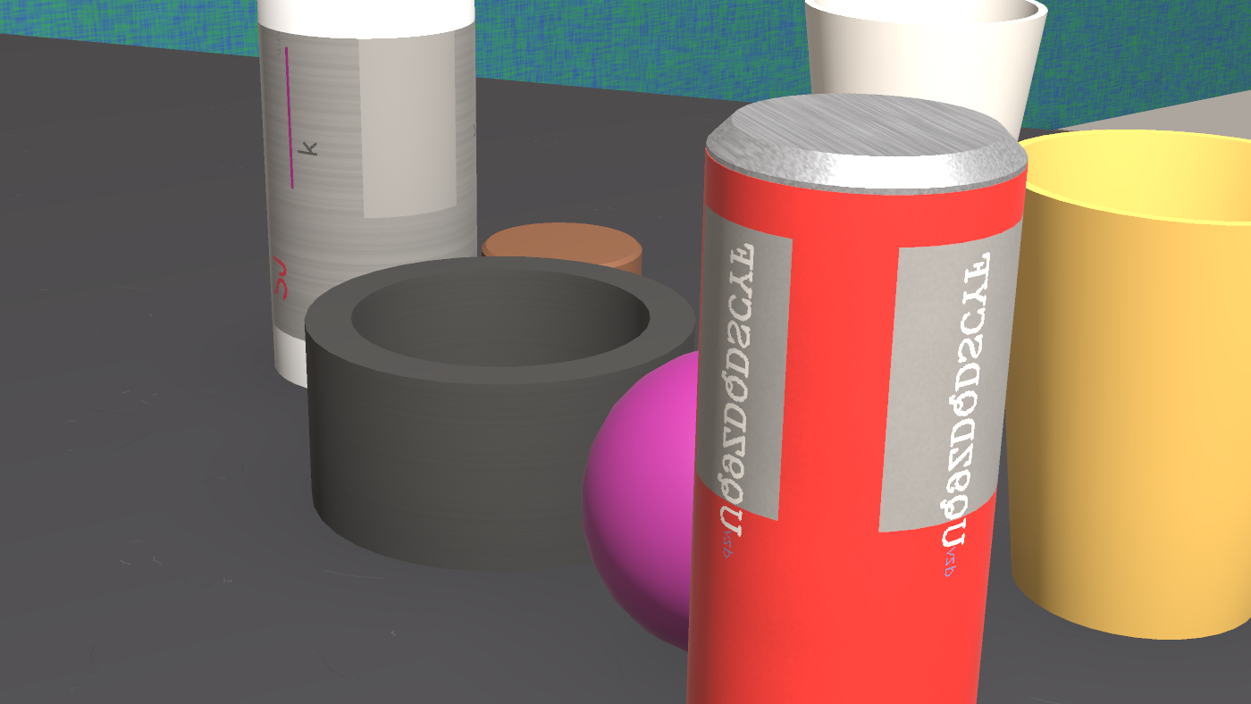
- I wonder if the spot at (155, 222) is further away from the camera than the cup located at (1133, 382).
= Yes.
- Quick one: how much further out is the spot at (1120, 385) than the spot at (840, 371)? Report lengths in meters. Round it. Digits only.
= 0.10
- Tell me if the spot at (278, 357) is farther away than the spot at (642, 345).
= Yes.
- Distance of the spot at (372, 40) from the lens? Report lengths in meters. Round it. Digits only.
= 0.52
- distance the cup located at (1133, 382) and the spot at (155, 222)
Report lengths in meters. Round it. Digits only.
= 0.43
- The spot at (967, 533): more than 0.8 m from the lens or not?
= No.
